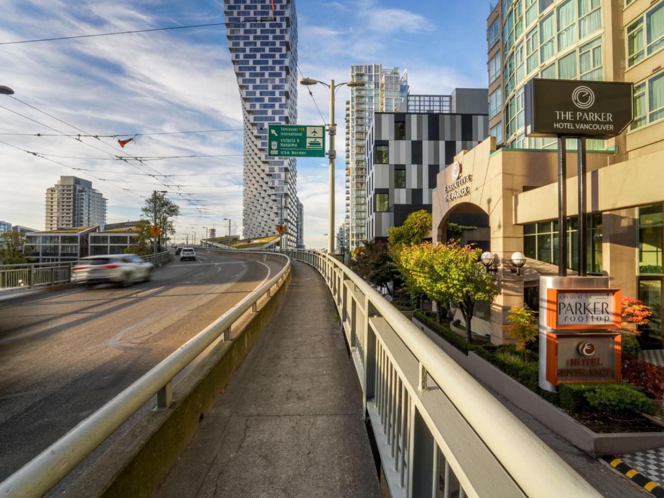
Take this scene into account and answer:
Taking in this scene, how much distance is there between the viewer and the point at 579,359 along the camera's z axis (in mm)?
10761

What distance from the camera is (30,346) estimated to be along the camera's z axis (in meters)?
6.76

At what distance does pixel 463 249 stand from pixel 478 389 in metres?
17.7

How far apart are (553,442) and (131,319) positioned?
12516 mm

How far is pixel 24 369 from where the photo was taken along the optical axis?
5.54 meters

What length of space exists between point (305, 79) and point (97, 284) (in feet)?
47.4

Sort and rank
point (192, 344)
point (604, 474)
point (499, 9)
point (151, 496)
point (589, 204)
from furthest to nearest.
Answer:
point (499, 9)
point (589, 204)
point (604, 474)
point (192, 344)
point (151, 496)

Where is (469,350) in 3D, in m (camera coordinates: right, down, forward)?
(6.32, 4.67, 16.36)

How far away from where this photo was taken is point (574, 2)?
18.4 metres

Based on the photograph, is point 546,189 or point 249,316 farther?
point 546,189

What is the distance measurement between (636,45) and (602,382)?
15.3 metres

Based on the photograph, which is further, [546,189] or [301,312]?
[546,189]

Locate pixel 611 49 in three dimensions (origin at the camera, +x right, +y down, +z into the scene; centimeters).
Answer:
(1295, -927, 1655)

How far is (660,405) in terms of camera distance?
11.5m

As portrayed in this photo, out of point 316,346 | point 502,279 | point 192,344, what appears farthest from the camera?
point 502,279

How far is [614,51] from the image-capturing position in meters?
16.5

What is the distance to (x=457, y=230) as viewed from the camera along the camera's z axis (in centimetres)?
3132

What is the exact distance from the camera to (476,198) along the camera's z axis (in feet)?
58.5

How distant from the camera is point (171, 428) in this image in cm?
296

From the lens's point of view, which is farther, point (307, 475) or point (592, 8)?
point (592, 8)

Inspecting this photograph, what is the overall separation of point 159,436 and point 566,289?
1134 centimetres

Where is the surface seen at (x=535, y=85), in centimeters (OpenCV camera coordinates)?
(674, -543, 1179)

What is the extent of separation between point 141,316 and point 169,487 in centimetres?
816
